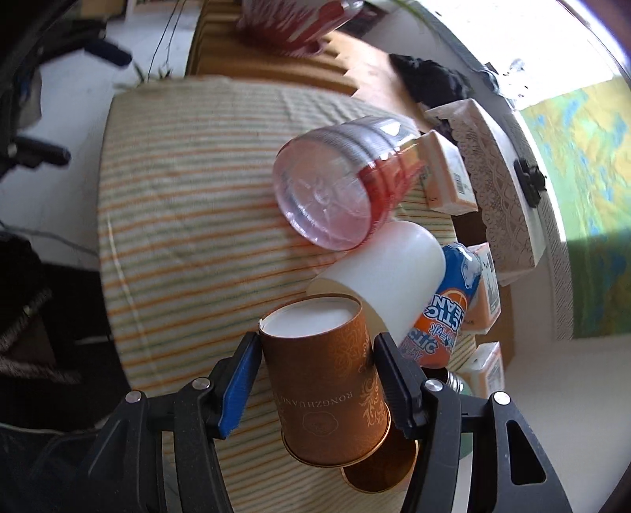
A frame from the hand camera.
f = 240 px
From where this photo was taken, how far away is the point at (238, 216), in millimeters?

170 mm

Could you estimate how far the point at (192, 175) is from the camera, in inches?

6.1 in

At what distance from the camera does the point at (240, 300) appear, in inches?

6.4 in

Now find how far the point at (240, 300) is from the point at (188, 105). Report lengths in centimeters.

17.8 cm

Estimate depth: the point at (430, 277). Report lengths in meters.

0.160 m

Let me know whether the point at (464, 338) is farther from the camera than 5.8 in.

Yes

